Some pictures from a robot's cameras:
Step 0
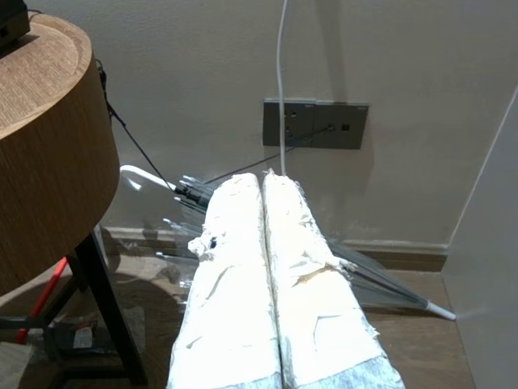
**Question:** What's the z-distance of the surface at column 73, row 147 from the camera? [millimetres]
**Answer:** Roughly 412 millimetres

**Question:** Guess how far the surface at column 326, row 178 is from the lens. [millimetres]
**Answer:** Roughly 862 millimetres

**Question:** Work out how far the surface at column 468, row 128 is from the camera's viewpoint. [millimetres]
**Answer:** Roughly 778 millimetres

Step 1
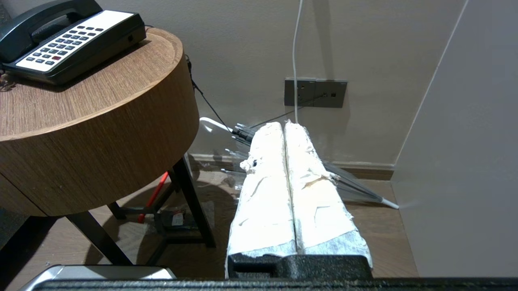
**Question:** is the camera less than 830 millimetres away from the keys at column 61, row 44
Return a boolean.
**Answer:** True

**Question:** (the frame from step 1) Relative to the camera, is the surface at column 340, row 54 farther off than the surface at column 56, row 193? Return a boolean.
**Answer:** True

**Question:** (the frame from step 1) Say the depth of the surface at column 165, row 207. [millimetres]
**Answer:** Roughly 927 millimetres

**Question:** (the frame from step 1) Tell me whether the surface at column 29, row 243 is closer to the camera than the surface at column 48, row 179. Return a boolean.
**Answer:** False

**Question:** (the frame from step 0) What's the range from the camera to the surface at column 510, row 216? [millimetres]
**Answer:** Roughly 723 millimetres

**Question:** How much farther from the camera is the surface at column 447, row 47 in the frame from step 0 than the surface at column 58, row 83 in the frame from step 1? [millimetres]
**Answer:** 297 millimetres

